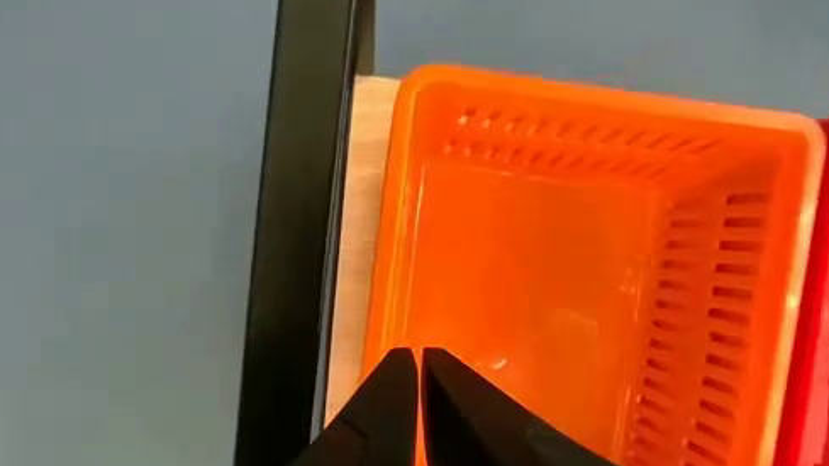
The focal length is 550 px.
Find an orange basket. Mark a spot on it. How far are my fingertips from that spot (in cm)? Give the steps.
Where the fingertips would meet: at (432, 380), depth: about 10.9 cm
Orange basket: at (595, 219), depth: about 22.1 cm
Forward = object depth - fingertip depth = 22.1 - 10.9 = 11.2 cm
Right of the fingertips: about 7.6 cm
Down from the fingertips: about -4.6 cm
Distance = sqrt(forward^2 + right^2 + down^2) = sqrt(11.2^2 + 7.6^2 + (-4.6)^2) = 14.3 cm
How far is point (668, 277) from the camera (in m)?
0.210
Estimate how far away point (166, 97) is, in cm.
25.4
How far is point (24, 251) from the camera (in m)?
0.256
